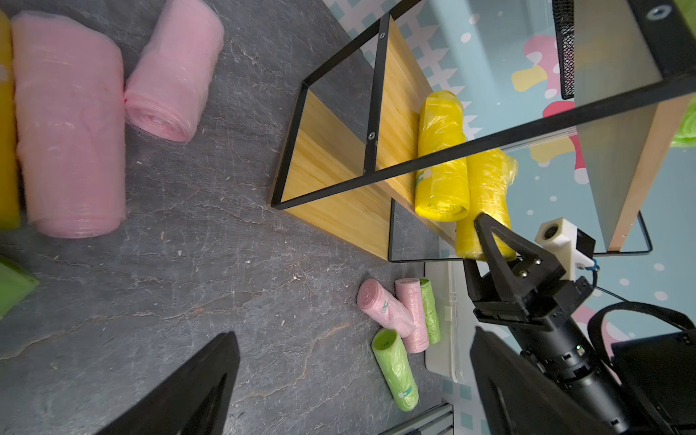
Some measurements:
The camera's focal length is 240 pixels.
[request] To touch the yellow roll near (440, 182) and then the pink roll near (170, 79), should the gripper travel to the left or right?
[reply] left
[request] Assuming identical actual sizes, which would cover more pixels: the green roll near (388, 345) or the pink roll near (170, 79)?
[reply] the pink roll
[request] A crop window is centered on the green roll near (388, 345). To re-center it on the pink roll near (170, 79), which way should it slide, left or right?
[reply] left
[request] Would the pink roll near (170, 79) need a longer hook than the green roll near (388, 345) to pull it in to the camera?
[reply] no
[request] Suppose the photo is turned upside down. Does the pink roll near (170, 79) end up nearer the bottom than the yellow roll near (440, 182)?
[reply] yes
